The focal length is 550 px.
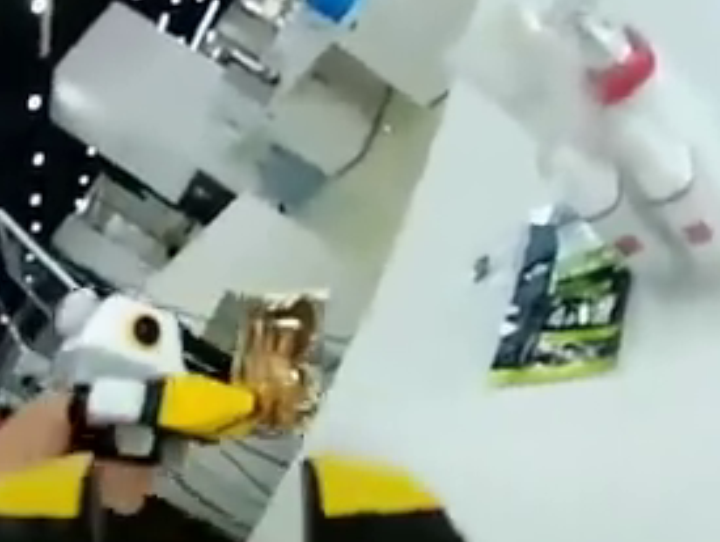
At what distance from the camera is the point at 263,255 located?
82.55 inches

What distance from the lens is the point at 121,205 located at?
187.43 inches

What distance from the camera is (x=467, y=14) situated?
8.182ft

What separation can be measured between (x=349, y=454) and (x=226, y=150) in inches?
165.15

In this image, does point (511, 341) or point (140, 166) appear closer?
point (511, 341)

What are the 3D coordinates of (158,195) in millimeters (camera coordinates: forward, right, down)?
(4803, -1856, -703)

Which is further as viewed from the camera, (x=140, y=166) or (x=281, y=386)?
(x=140, y=166)

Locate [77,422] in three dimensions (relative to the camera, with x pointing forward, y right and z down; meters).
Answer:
(0.281, -0.159, 0.093)

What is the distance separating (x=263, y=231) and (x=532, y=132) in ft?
6.212

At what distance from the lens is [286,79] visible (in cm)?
345.6

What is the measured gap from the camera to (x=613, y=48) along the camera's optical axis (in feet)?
0.746

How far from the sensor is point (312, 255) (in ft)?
7.242

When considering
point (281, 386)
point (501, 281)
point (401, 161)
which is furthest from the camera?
point (401, 161)

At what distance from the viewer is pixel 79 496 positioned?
8.5 cm

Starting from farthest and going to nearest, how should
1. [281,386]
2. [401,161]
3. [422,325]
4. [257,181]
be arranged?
[257,181]
[401,161]
[422,325]
[281,386]

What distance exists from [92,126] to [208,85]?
3.646 feet

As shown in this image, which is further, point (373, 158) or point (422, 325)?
point (373, 158)

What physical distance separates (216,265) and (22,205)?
395.7 centimetres

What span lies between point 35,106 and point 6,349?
230.4 centimetres

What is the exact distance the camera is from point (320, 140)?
369.2 centimetres

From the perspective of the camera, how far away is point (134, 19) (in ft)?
13.962

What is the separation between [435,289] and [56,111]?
485.5 cm

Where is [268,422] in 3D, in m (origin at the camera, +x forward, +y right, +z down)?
(0.239, -0.039, 0.069)
